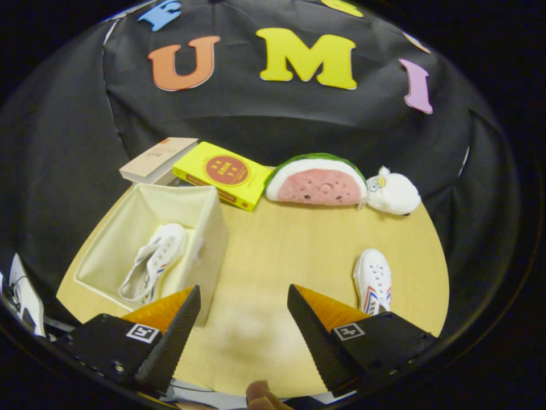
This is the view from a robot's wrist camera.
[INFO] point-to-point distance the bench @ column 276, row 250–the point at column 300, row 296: 27 cm
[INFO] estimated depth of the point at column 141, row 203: 32 cm
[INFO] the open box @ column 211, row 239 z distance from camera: 28 cm
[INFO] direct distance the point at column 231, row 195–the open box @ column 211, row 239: 20 cm
